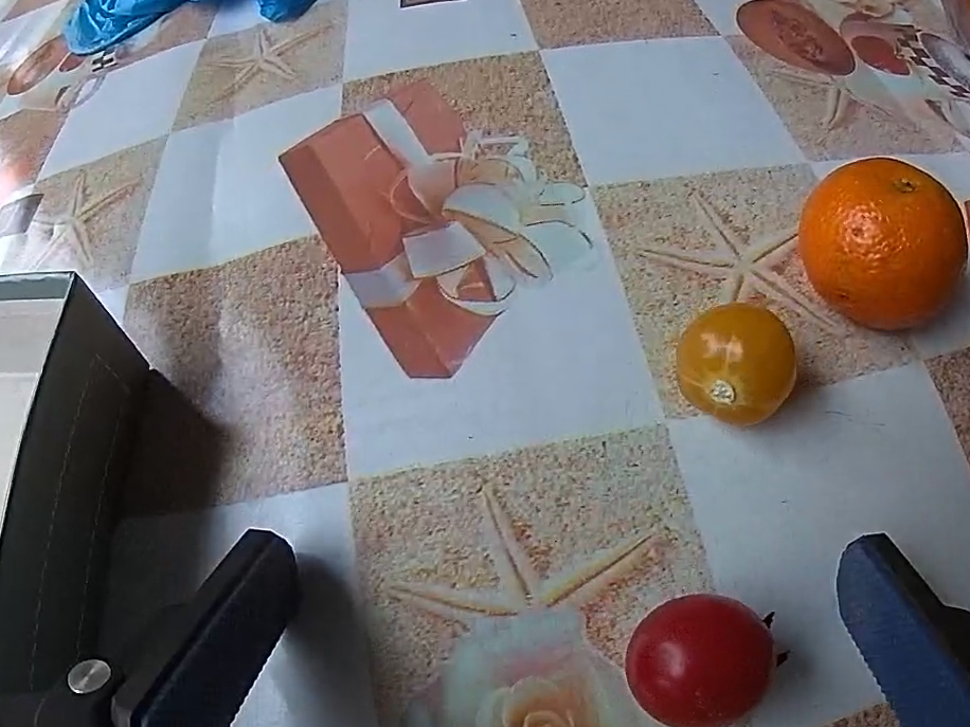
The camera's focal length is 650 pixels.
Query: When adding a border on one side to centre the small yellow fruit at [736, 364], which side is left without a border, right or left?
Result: left
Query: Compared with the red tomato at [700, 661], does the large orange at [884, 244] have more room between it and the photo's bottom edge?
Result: yes
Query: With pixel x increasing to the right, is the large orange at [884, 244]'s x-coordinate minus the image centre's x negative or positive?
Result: positive
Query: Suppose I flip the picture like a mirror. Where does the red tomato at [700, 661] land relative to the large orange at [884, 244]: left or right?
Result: right
